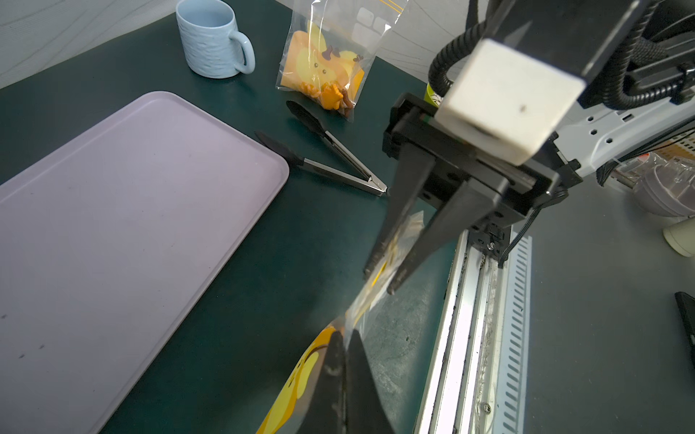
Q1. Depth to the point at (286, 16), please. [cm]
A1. It's about 61 cm away.

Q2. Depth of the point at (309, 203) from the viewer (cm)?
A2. I'd say 38 cm.

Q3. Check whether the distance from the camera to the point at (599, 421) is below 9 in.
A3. No.

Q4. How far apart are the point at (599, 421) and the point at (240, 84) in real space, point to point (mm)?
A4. Looks like 749 mm.

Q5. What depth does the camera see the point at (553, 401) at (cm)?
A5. The point at (553, 401) sits about 33 cm away.

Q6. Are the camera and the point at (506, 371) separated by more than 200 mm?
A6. Yes.

